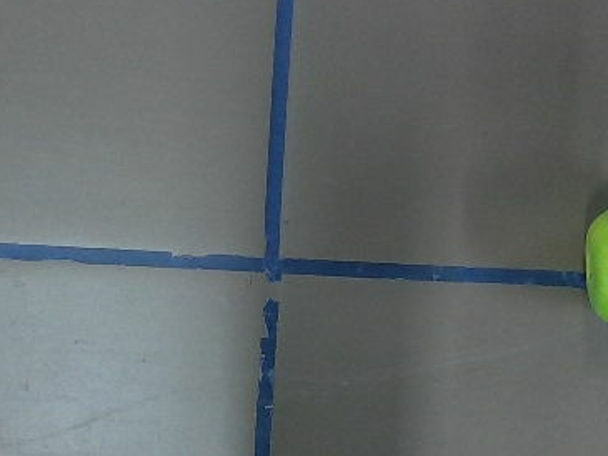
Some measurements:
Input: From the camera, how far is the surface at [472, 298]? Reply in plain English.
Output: Looking through the camera, the surface at [472, 298] is about 50.1 cm away.
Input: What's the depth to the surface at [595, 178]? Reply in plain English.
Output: Looking through the camera, the surface at [595, 178] is about 50.6 cm away.
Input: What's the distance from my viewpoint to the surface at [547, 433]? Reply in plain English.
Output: The surface at [547, 433] is at a depth of 51.0 cm.
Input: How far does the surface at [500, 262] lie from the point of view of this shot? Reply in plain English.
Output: From the lens, the surface at [500, 262] is about 50.2 cm away.
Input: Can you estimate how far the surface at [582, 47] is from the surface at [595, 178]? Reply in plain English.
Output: The straight-line distance between the surface at [595, 178] and the surface at [582, 47] is 8.2 cm.
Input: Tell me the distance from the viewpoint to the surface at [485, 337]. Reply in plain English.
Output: The depth of the surface at [485, 337] is 50.3 cm.
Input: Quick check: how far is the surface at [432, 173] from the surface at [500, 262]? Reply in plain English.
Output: The segment joining the surface at [432, 173] and the surface at [500, 262] has a length of 7.2 cm.
